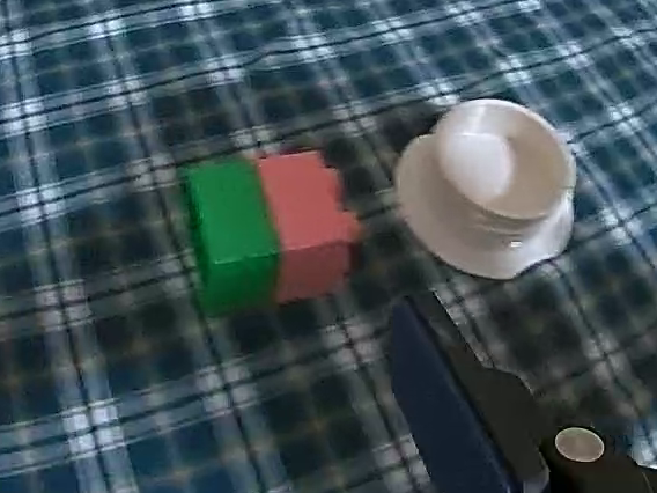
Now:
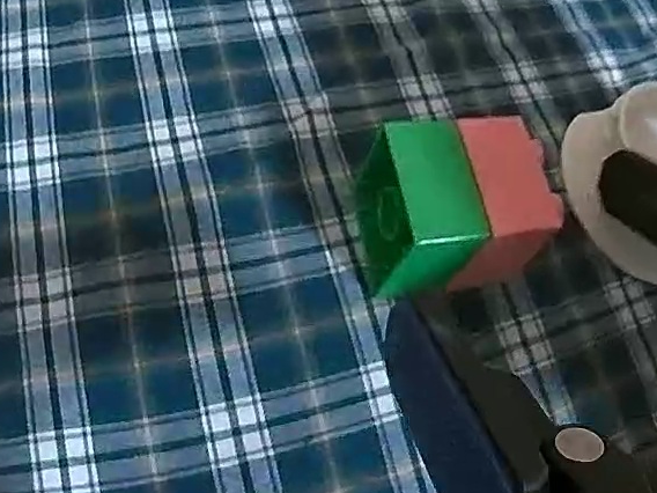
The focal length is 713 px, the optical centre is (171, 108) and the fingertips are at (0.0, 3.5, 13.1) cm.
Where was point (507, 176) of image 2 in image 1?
[298, 201]
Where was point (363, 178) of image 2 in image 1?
[192, 217]
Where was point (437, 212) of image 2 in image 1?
[231, 237]
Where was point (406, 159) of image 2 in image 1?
[207, 196]
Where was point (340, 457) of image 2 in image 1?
[181, 446]
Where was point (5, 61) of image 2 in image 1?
out of view
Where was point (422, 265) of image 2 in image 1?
[222, 283]
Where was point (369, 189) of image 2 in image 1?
[192, 225]
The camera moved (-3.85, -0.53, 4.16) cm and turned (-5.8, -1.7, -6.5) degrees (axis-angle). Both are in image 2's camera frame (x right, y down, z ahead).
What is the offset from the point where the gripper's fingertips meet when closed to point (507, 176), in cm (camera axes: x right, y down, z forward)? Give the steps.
In image 1: (298, 201)
Lens distortion: too large to triangulate
Depth ~ 15.0 cm
Right of the camera ~ 7.7 cm
Down from the camera ~ 1.6 cm
Offset = (right, down, depth) - fingertips = (7.7, 1.6, 15.0) - (0.0, 3.5, 13.1) = (7.7, -1.9, 1.9) cm
Would the fingertips close on that exact spot? no
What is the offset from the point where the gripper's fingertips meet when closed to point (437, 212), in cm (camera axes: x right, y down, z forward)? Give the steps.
In image 1: (231, 237)
Lens distortion: too large to triangulate
Depth ~ 14.4 cm
Right of the camera ~ 5.7 cm
Down from the camera ~ 2.2 cm
Offset = (right, down, depth) - fingertips = (5.7, 2.2, 14.4) - (0.0, 3.5, 13.1) = (5.7, -1.3, 1.3) cm
Would the fingertips close on that exact spot? no
